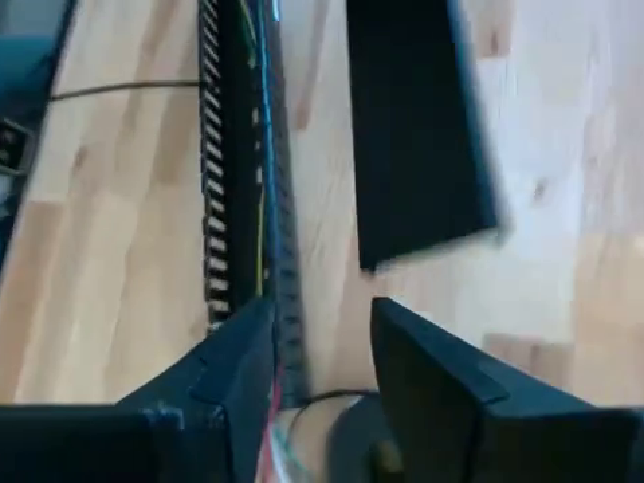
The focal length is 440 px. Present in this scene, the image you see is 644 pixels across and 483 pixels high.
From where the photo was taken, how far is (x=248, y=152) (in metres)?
0.318

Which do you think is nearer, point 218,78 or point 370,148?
point 370,148

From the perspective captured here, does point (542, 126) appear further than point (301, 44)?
No

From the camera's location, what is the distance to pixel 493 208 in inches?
10.93

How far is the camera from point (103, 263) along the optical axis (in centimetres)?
34.2

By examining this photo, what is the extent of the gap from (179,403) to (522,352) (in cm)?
24.5

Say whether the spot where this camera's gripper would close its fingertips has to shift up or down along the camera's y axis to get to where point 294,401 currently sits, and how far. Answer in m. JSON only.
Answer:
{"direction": "down", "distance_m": 0.083}

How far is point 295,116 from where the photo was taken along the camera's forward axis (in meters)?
0.328

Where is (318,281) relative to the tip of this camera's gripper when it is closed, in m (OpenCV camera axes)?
(-0.003, 0.008, 0.186)

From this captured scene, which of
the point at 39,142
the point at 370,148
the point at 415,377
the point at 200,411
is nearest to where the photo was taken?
the point at 200,411

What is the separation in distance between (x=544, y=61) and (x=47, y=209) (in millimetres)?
408

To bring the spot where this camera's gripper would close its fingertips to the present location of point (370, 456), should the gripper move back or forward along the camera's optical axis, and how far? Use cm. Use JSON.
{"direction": "forward", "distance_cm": 12.1}

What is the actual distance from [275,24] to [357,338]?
0.832 feet

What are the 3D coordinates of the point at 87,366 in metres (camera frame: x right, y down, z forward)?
(-0.184, 0.099, 0.325)

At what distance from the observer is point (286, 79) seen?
1.106 feet

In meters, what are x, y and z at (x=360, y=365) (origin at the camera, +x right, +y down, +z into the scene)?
(0.024, 0.078, 0.277)

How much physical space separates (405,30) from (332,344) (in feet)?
0.747

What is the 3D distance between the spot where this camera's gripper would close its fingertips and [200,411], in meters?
0.059

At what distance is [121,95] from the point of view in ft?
1.244

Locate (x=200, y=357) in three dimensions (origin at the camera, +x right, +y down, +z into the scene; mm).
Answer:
(-20, 19, 69)

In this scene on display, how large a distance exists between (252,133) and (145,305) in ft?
0.508

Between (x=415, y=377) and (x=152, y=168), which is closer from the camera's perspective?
(x=415, y=377)

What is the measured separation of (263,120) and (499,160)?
162 mm

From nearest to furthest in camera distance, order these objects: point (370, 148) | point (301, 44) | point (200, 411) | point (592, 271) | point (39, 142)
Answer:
1. point (200, 411)
2. point (592, 271)
3. point (370, 148)
4. point (301, 44)
5. point (39, 142)

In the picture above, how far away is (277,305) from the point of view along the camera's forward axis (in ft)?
0.920

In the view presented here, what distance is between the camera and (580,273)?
25.9 cm

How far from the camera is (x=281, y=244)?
29.5 cm
